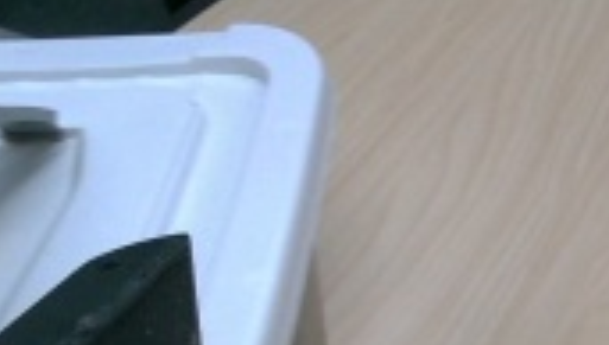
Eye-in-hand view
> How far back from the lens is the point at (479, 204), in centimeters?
About 38.0 centimeters.
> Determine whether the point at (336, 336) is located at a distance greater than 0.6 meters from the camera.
No.
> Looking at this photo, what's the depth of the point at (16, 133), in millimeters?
About 231 millimeters.
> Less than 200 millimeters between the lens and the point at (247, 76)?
No.
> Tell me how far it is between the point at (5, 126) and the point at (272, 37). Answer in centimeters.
About 8.6 centimeters.
